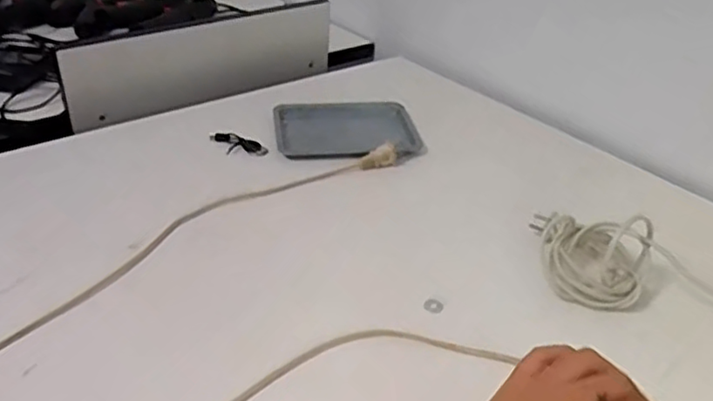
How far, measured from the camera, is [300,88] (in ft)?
2.867

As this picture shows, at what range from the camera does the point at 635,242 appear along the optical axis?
55.4 cm

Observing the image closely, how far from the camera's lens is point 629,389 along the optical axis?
33.1 cm

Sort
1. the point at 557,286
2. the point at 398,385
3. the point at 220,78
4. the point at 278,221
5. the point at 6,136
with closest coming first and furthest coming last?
the point at 398,385
the point at 557,286
the point at 278,221
the point at 6,136
the point at 220,78

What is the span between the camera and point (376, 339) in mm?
500

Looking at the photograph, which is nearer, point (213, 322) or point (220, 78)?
point (213, 322)

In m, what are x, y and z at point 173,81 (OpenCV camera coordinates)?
(-0.236, -0.153, 0.838)

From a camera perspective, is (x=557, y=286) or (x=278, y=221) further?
(x=278, y=221)

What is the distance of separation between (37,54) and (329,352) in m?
0.635

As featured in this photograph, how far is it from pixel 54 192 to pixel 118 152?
3.30 inches

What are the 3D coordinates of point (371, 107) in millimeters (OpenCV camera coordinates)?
(20, -119, 834)

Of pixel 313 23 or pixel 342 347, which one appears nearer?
pixel 342 347

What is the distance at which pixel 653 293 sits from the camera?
0.575 metres

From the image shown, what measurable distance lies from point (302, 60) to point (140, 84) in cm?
25.4

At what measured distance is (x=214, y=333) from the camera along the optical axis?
0.670 m

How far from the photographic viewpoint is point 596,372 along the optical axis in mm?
344

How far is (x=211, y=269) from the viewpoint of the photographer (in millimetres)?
639

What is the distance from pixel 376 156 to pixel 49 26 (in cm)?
62.4

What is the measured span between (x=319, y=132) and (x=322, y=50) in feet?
0.834

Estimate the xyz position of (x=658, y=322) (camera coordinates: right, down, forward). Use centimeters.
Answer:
(24.7, 10.0, 53.2)

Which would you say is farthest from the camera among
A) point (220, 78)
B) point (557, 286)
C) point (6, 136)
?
point (220, 78)

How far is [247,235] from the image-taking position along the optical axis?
0.648 metres

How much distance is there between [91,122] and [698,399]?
2.292ft
